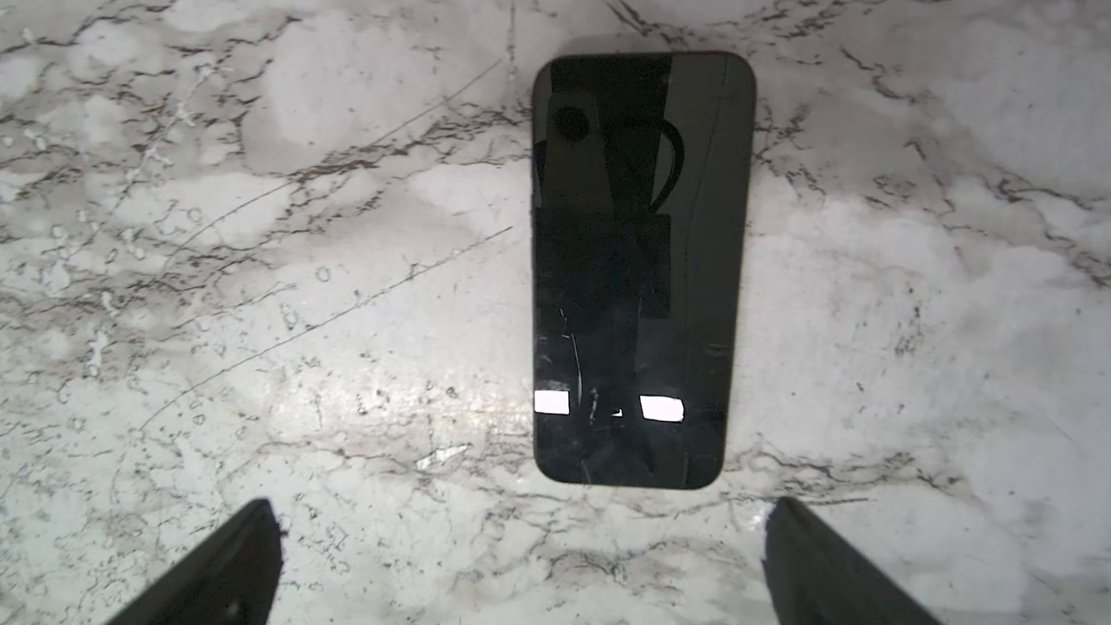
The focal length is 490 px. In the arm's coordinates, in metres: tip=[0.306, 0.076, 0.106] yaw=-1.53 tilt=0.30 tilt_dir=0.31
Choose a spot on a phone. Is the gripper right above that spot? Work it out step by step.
Phone: pixel (640, 163)
Going straight down, the gripper lands at: (533, 354)
Gap right in the picture ≈ 0.035 m
Gap up in the picture ≈ 0.064 m
Picture right, in the arm's axes = (cos(yaw), sin(yaw)) = (cos(-1.53), sin(-1.53)) = (0.041, -0.999)
Picture up, in the arm's axes = (-sin(yaw), cos(yaw)) = (0.999, 0.041)
Move = gap right * picture right + gap up * picture up = 0.035 * (0.041, -0.999) + 0.064 * (0.999, 0.041) = (0.065, -0.032) m
New position = tip + move = (0.306, 0.076) + (0.065, -0.032) = (0.371, 0.044) m
Length of the move = sqrt(0.065^2 + (-0.032)^2) = 0.072 m
Lined up (within 0.02 m)? 0.072 >= 0.02, so no
